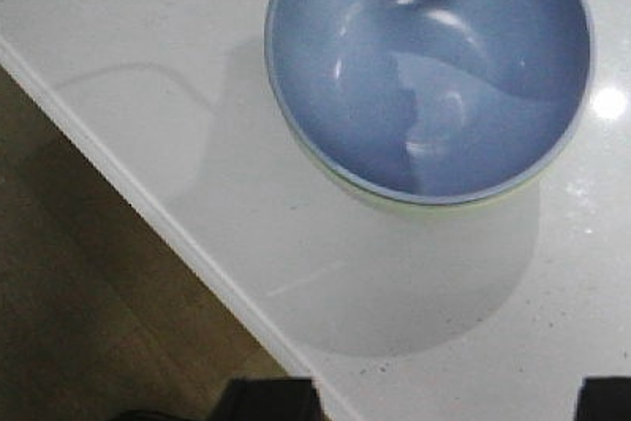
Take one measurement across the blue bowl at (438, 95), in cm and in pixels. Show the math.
Physical size ≈ 13.5 cm
Edge pixels: (275, 93), (585, 16)
Size in pixels = √((585 − 275)² + (93 − 16)²) = 319 px
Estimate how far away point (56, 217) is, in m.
1.275
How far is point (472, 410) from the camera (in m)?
0.341
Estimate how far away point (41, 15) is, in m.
0.413
